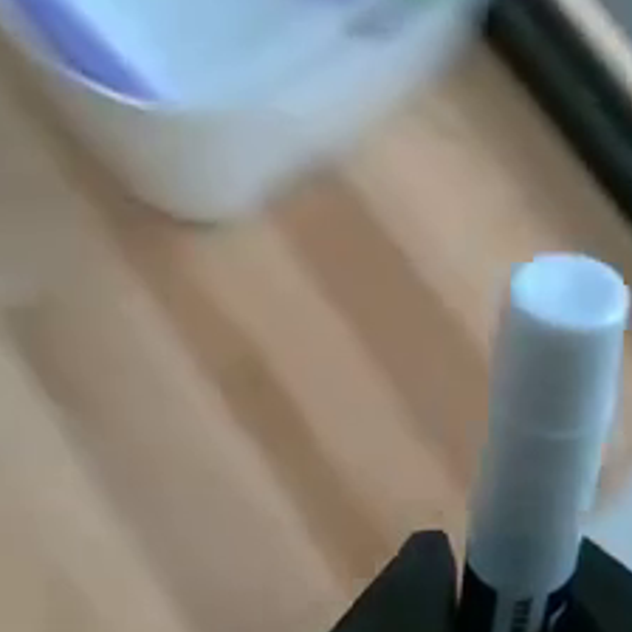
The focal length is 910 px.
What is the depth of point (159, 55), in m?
0.289
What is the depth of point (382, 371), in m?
0.277
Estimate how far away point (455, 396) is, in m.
0.278
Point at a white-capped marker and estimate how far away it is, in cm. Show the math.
Location: (537, 478)
Edge pixels: (467, 539), (576, 556)
Size in pixels = √((576 - 467)² + (556 - 539)²) = 110 px
Physical size ≈ 1.0 cm
Depth = focal length × physical size / size in pixels = 910 × 1.0 / 110 = 8.3 cm
